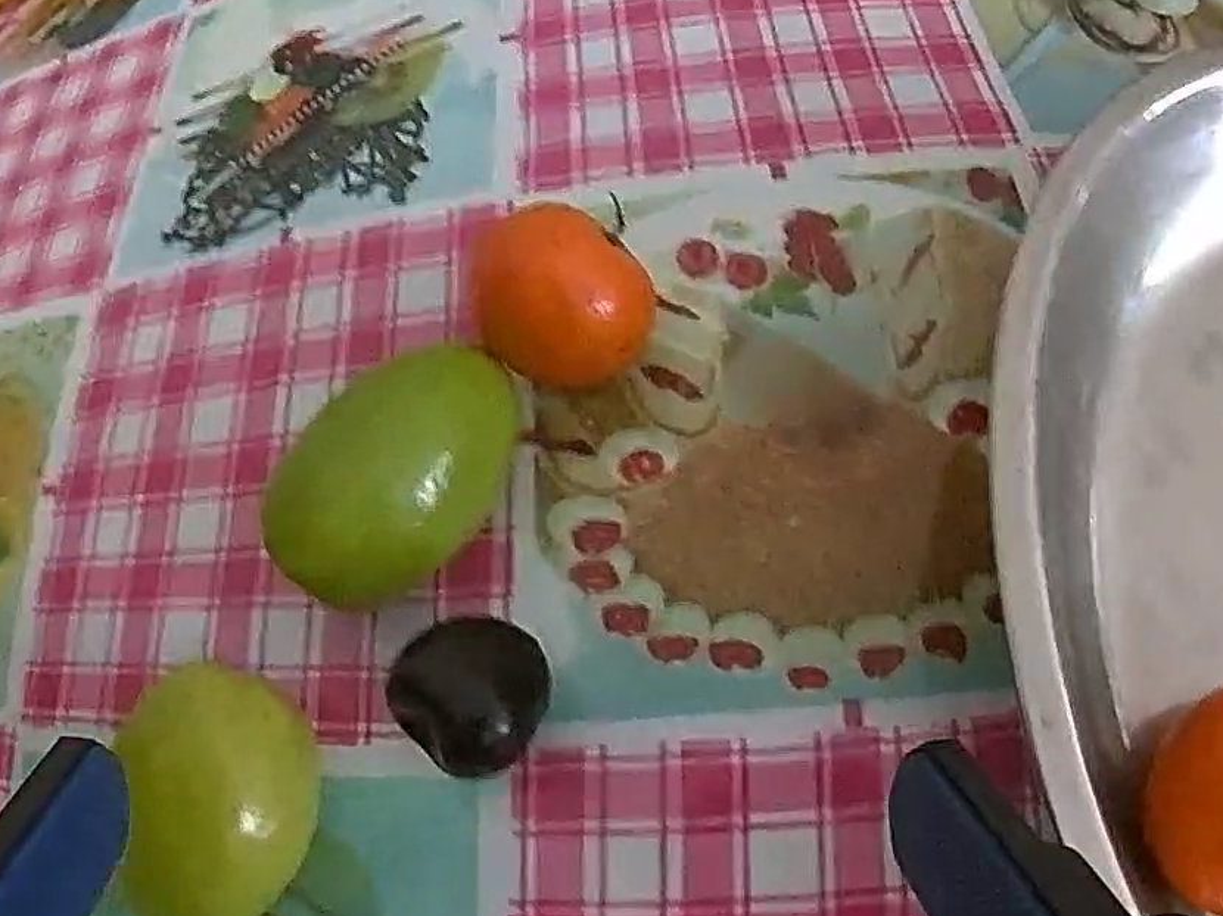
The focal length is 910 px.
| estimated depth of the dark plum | 14.3 cm |
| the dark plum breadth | 2.6 cm |
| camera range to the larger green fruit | 15.1 cm |
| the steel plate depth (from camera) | 13.7 cm |
